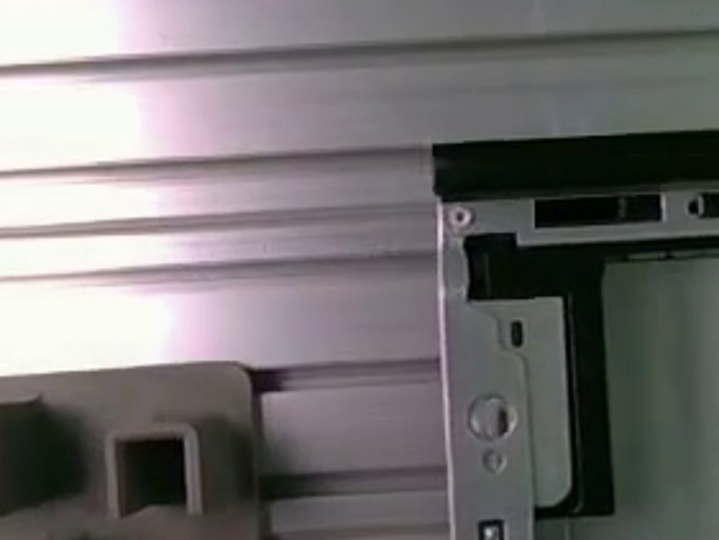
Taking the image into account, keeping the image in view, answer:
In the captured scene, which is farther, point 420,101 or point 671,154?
point 420,101

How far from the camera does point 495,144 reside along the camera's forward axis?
0.688 ft

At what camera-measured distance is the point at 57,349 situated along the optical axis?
1.285ft

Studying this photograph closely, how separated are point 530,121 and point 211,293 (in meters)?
0.135

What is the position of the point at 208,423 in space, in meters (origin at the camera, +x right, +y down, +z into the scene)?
(-0.054, 0.056, 0.377)

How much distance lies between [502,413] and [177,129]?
22.6 centimetres

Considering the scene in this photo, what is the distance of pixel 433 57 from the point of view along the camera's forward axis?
1.259 ft

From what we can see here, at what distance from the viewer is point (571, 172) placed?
0.208m

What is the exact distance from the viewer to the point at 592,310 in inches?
8.11

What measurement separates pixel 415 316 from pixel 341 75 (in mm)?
94

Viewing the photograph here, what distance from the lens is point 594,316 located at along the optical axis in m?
0.206

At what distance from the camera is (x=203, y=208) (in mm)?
390

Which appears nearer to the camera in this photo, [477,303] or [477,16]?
[477,303]

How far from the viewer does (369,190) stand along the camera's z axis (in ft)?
1.256

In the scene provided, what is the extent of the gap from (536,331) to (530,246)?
1.8cm

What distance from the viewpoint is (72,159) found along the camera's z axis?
1.302ft

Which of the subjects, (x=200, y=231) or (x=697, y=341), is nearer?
(x=697, y=341)

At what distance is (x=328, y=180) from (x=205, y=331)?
72 mm

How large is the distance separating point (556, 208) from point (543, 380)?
3.6 centimetres

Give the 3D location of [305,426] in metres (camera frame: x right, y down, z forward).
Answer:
(-0.019, 0.058, 0.380)

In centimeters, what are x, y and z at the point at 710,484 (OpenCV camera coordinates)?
(7.6, 4.7, 21.1)
